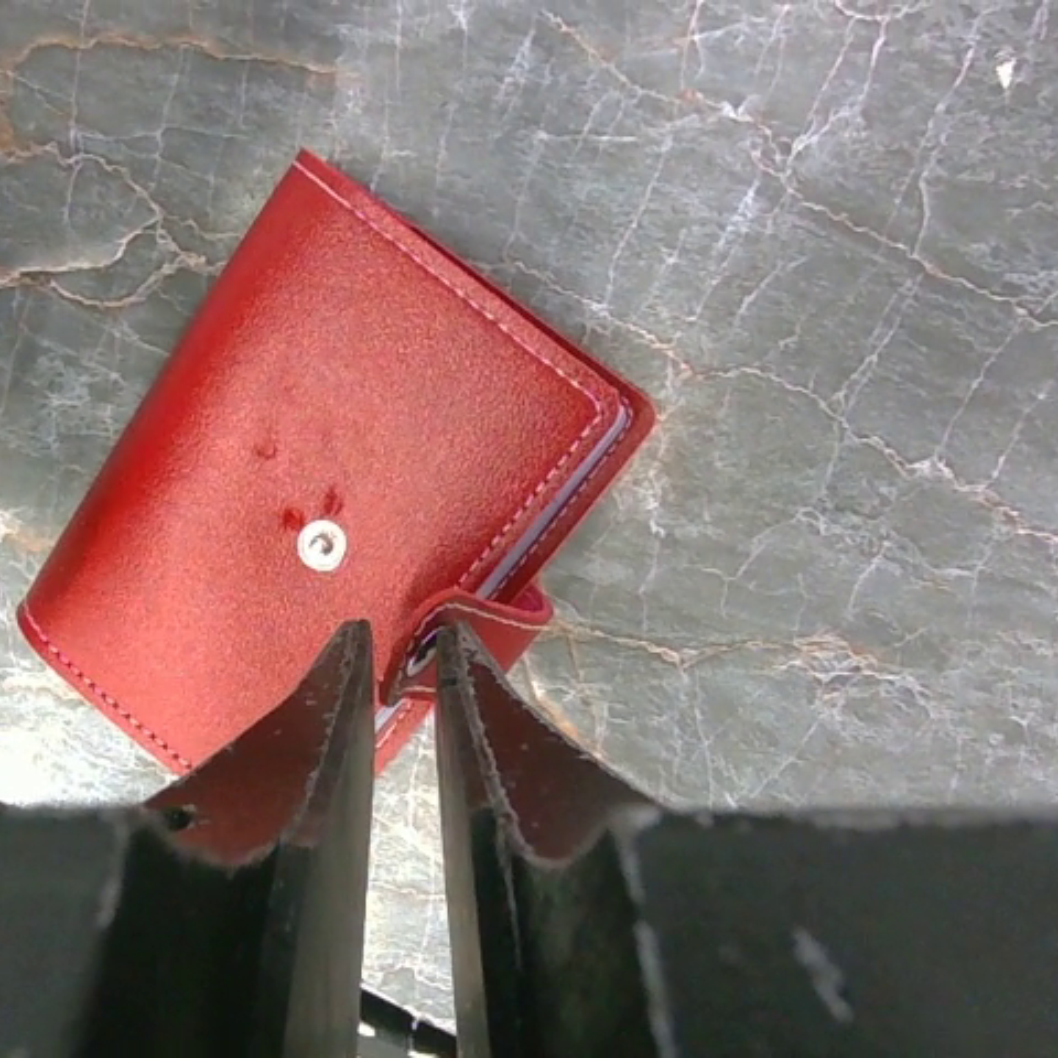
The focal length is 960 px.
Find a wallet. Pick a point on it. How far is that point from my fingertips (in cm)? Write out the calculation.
Where the fingertips would meet: at (403, 640), depth ≈ 15.0 cm
Wallet: at (375, 441), depth ≈ 16.5 cm
Ahead = object depth − fingertip depth = 16.5 − 15.0 = 1.5 cm
Right of the fingertips ≈ -0.5 cm
Down from the fingertips ≈ -3.2 cm
Total distance = √(ahead² + right² + down²) = √(1.5² + (-0.5)² + (-3.2)²) = 3.6 cm
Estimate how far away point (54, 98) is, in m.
0.18
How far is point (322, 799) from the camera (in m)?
0.08
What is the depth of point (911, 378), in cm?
17.3
